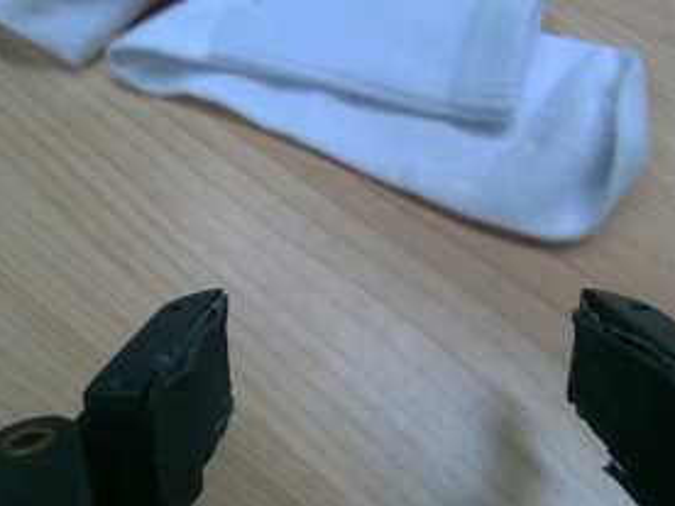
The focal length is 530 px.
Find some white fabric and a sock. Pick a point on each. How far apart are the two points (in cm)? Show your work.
White fabric: pixel (72, 28), depth ≈ 18.2 cm
Sock: pixel (431, 57), depth ≈ 16.8 cm
Gap in the image plane ≈ 12.3 cm
Depth gap = 18.2 - 16.8 = 1.4 cm
Total distance = sqrt(gap in the image plane^2 + depth gap^2) = sqrt(12.3^2 + 1.4^2) = 12.4 cm
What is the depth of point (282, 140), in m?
0.170
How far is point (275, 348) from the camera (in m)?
0.139
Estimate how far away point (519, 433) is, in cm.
12.7
